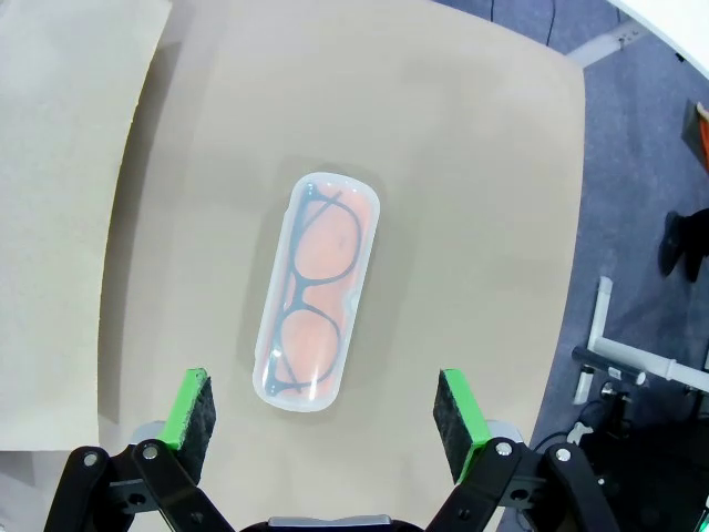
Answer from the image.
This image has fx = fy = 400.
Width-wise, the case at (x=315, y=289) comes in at 6.4 cm.
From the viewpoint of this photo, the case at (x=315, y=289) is 28.0 cm away.
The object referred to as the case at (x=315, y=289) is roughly 17.3 cm long.
